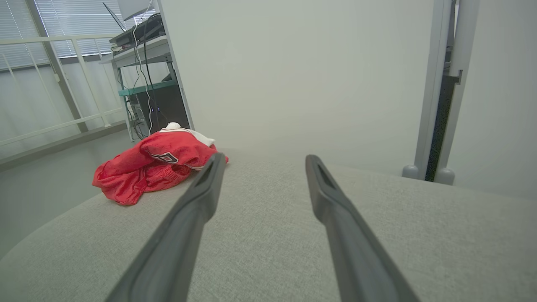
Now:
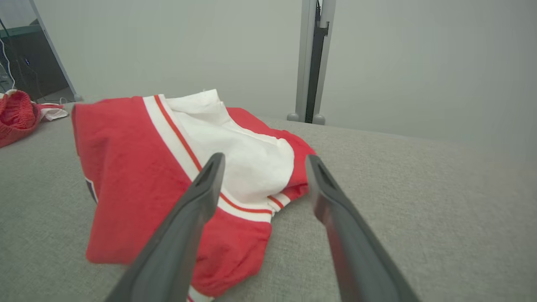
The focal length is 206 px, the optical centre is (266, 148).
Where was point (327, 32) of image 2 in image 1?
[458, 80]
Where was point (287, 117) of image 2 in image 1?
[402, 170]
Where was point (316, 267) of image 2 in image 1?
out of view
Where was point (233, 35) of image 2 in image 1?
[346, 88]
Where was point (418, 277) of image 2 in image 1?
out of view
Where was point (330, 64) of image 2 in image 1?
[463, 113]
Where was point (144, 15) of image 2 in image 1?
[264, 76]
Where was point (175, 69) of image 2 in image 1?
[284, 119]
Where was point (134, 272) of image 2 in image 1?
on the gripper
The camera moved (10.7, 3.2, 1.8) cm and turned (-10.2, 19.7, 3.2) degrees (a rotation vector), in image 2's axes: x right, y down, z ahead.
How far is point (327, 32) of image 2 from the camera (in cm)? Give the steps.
Match in image 1: (458, 80)
Lens distortion: too large to triangulate
Depth: about 53.2 cm
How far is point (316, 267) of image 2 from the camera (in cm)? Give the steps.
Match in image 1: out of view, so can't triangulate
Depth: about 15.2 cm
